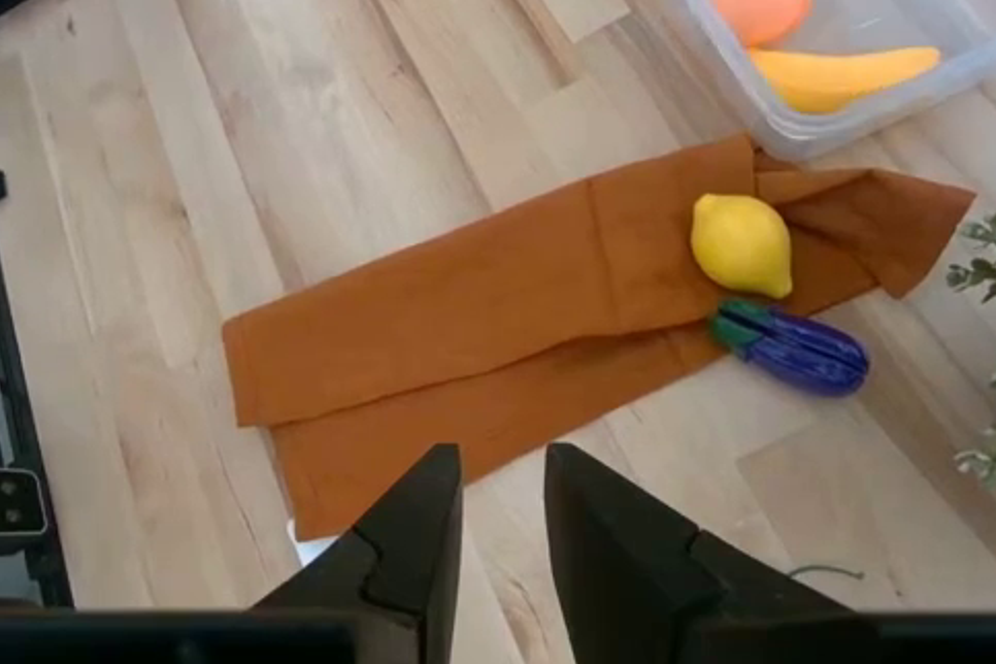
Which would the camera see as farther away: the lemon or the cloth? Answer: the cloth
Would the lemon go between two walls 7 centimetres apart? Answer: yes
